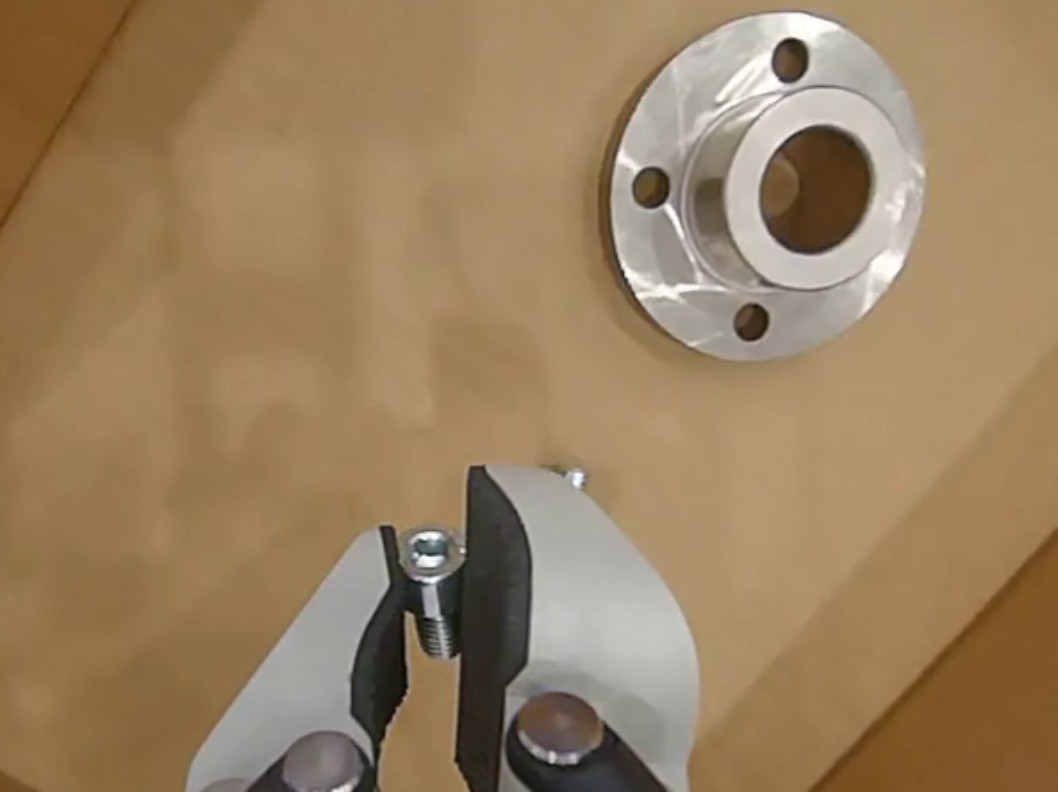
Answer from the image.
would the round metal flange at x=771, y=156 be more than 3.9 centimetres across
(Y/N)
Y

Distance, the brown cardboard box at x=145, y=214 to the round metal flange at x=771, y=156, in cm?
10.5 centimetres

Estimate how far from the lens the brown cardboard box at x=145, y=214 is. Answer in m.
0.147 metres

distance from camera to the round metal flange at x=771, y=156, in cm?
13.6 centimetres

